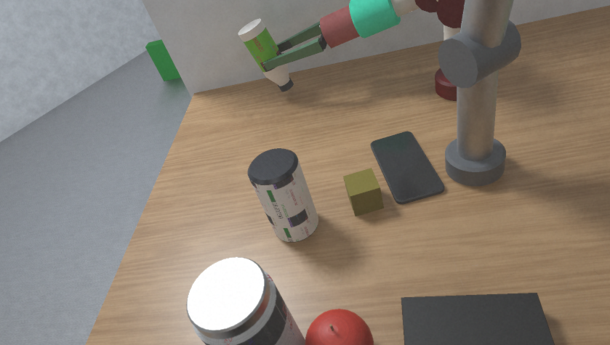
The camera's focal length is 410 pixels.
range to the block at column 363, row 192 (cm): 54.6
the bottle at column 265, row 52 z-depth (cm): 77.2
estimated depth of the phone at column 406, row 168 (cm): 60.6
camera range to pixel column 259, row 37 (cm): 75.6
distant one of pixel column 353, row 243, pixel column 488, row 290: pixel column 353, row 243
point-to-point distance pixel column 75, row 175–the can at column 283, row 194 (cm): 251.4
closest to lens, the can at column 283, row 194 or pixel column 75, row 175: can at column 283, row 194
